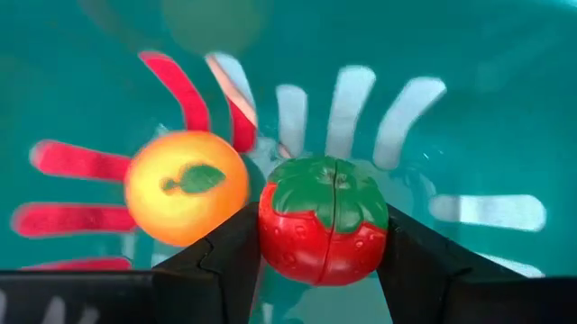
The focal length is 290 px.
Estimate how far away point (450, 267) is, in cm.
6.0
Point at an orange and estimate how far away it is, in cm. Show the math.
Pixel: (186, 187)
Edges: (135, 220), (232, 149)
Size in pixels = √((232 - 135)² + (220 - 149)²) = 120 px
Physical size ≈ 5.0 cm
Depth = focal length · physical size / size in pixels = 290 · 5.0 / 120 = 12.1 cm
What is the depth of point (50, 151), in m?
0.122
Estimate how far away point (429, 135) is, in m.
0.141
